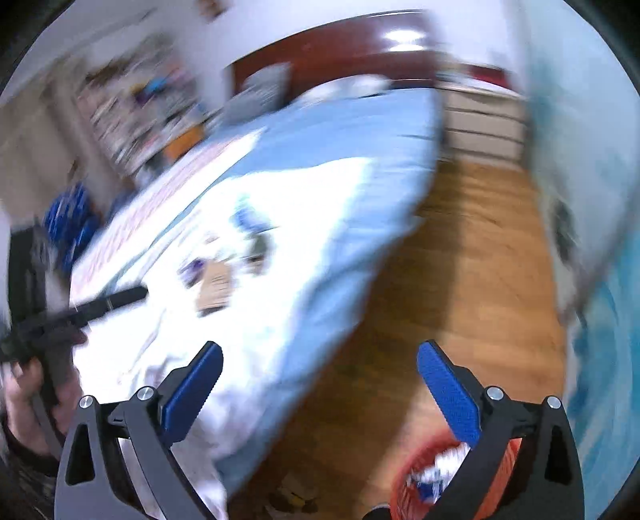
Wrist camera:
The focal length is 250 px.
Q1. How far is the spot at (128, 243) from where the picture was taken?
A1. about 73.9cm

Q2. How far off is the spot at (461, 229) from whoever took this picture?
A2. about 93.7cm

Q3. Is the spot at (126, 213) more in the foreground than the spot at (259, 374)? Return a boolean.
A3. false

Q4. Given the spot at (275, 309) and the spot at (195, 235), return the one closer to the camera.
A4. the spot at (275, 309)

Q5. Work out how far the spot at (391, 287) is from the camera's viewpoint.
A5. about 86.3cm

